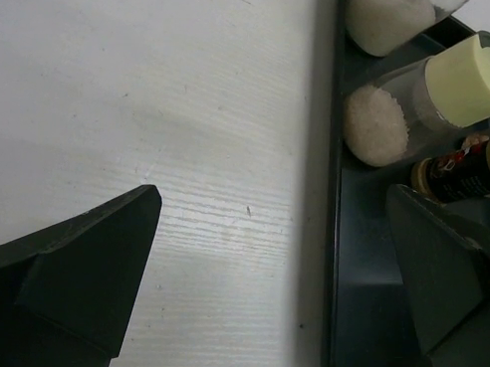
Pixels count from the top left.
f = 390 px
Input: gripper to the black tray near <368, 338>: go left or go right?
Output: right
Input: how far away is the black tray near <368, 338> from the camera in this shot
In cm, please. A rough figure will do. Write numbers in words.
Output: twenty-five centimetres
